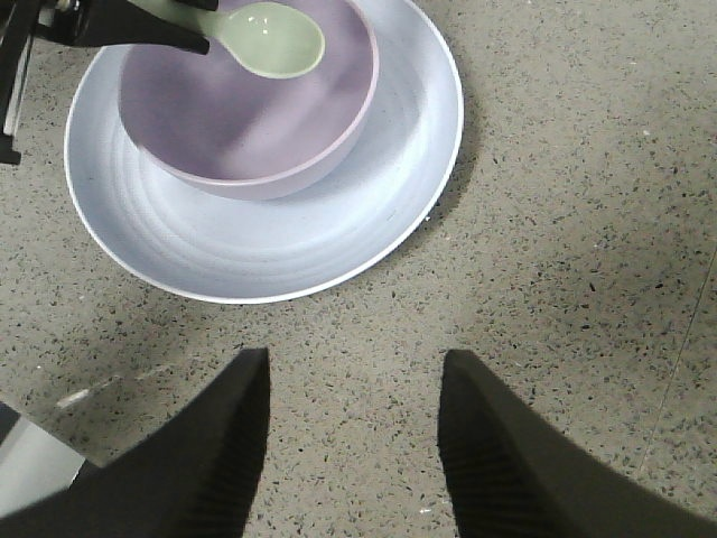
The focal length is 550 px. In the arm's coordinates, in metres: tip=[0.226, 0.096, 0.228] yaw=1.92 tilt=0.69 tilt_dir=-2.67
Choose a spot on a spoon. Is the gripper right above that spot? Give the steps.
Spoon: pixel (272, 38)
Spot straight below the gripper: (382, 413)
Error right in the picture ≈ -0.052 m
Error up in the picture ≈ 0.171 m
Picture right, in the arm's axes = (cos(yaw), sin(yaw)) = (cos(1.92), sin(1.92)) = (-0.342, 0.940)
Picture up, in the arm's axes = (-sin(yaw), cos(yaw)) = (-0.940, -0.342)
Move = error right × picture right + error up × picture up = -0.052 × (-0.342, 0.940) + 0.171 × (-0.940, -0.342) = (-0.143, -0.107) m
New position = tip + move = (0.226, 0.096) + (-0.143, -0.107) = (0.083, -0.011) m
Distance to move = √((-0.143)² + (-0.107)²) = 0.179 m
Lined up (within 0.02 m)? 0.179 ≥ 0.02, so no
